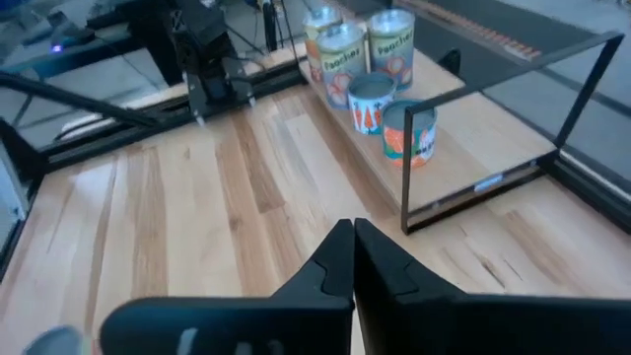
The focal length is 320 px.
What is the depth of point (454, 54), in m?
0.57
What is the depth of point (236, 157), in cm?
53.2
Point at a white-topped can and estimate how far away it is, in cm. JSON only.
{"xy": [340, 39], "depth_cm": 43.9}
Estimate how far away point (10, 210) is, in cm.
52.1
